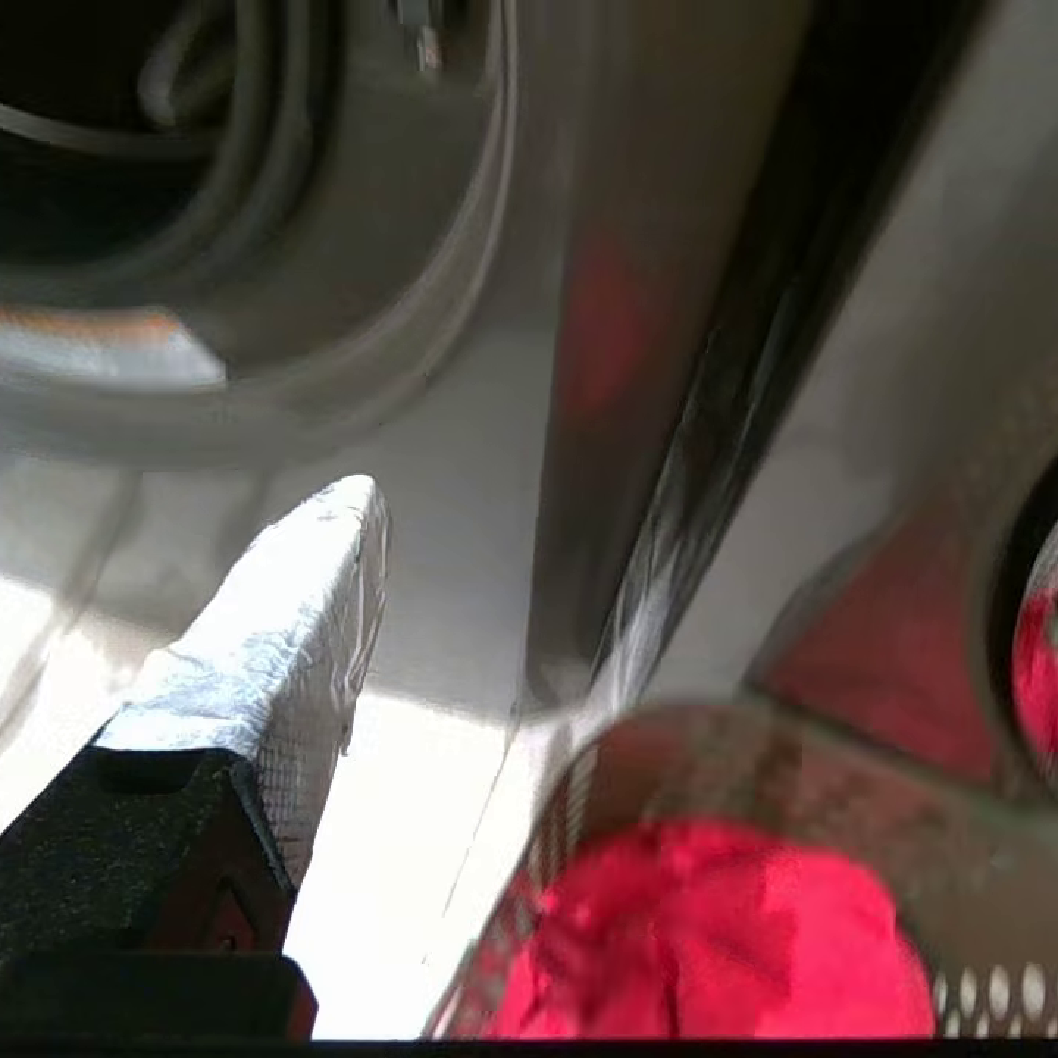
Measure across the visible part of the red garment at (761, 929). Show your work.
Real span ≈ 21.0 cm
Edges: (535, 929), (898, 929)
Span in pixels = 898 − 535 = 363 px
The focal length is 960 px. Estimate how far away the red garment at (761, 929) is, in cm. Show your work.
Depth = focal length × real span / span in pixels = 960 × 21.0 / 363 = 55.5 cm
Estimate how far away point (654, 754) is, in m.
0.498
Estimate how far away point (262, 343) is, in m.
0.400
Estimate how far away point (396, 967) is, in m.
0.628
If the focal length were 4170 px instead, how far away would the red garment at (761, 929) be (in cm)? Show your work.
Depth = focal length × real span / span in pixels = 4170 × 21.0 / 363 = 241.2 cm
